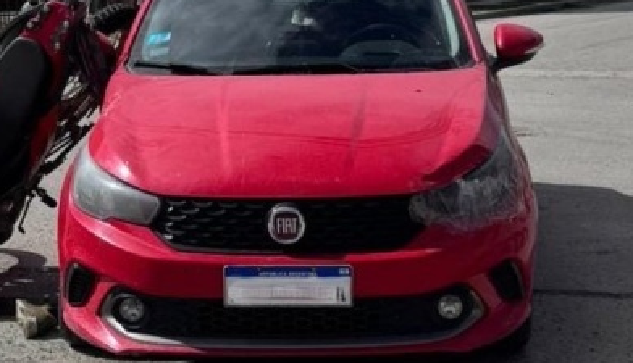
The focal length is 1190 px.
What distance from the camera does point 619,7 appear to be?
33229mm

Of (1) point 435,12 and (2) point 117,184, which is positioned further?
(1) point 435,12

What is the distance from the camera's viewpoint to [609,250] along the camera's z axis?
6.55 metres

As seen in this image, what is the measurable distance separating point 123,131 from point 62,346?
3.43 ft

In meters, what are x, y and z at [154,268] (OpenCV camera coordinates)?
(-0.57, 0.31, 4.19)

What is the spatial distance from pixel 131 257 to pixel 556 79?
39.5 ft

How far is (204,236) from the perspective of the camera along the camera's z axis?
4.20 m

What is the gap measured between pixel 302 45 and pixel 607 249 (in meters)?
2.25

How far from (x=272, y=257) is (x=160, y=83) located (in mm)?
1285

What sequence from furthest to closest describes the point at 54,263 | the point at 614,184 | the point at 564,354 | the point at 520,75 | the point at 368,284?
the point at 520,75, the point at 614,184, the point at 54,263, the point at 564,354, the point at 368,284

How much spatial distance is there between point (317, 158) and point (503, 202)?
72 cm

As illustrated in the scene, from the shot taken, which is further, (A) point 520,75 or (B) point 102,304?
(A) point 520,75

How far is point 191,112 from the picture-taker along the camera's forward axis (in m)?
4.68

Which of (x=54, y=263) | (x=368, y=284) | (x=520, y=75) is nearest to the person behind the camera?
(x=368, y=284)

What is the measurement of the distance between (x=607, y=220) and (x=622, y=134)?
3.52m

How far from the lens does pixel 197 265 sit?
416cm

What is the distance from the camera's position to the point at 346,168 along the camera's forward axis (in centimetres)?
423

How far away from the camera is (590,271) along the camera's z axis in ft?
20.2

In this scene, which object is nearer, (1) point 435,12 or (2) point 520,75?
(1) point 435,12

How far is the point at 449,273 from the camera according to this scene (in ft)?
13.8

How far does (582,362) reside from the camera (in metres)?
4.80

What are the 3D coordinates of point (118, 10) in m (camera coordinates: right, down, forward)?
(-1.04, -0.90, 6.19)

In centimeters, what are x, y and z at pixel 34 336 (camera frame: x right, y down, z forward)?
(-122, 67, 516)
